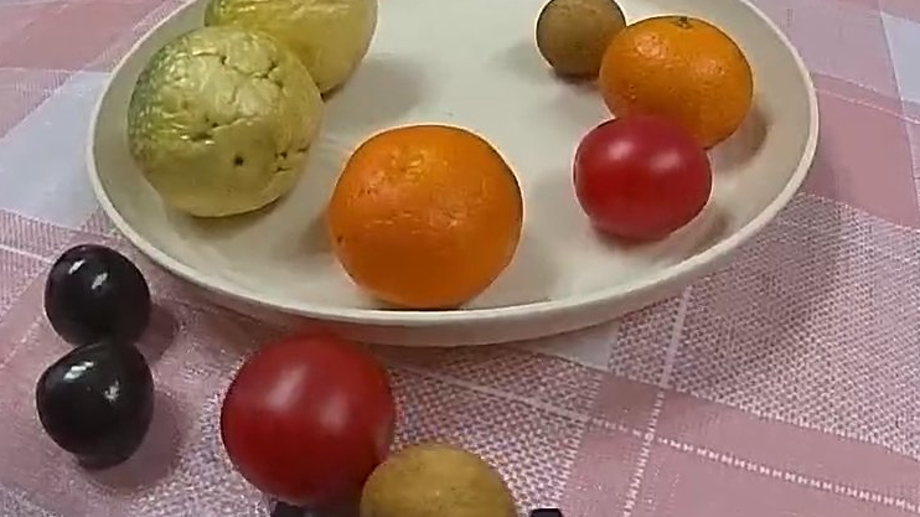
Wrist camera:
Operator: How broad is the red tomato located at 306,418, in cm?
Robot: 3.0 cm
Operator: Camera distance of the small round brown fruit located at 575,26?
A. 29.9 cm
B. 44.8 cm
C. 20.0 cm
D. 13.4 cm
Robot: C
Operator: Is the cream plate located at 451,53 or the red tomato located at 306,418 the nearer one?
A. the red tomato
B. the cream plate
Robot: A
